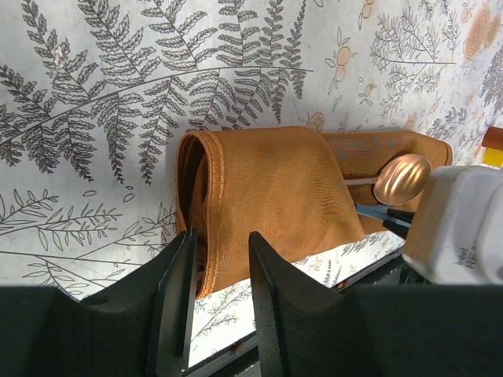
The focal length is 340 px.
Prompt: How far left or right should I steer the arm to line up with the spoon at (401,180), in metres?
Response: 0.142 m to the right

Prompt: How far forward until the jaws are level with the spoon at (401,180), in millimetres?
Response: 98 mm

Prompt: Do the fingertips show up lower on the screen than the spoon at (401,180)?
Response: yes

